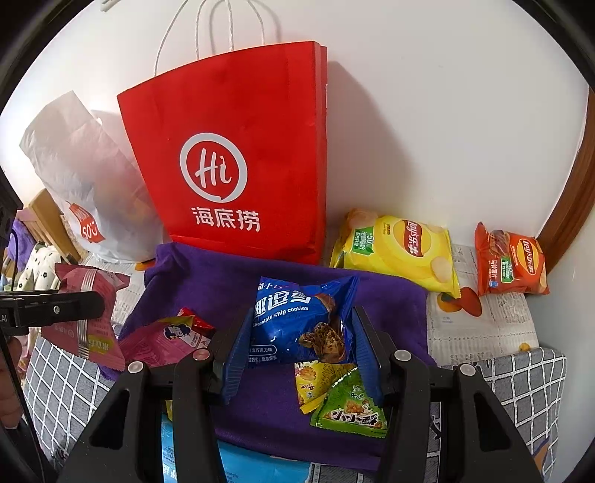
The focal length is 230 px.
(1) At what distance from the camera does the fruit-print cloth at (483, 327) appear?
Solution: 235 mm.
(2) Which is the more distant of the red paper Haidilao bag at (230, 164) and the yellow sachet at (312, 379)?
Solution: The red paper Haidilao bag is the more distant one.
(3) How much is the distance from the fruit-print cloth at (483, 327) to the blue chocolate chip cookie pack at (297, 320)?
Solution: Around 296 mm, point to point.
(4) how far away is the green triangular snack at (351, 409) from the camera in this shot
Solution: The depth is 157 mm.
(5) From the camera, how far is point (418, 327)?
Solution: Roughly 219 mm from the viewpoint.
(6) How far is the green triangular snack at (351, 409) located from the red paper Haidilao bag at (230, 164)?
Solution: They're about 251 mm apart.
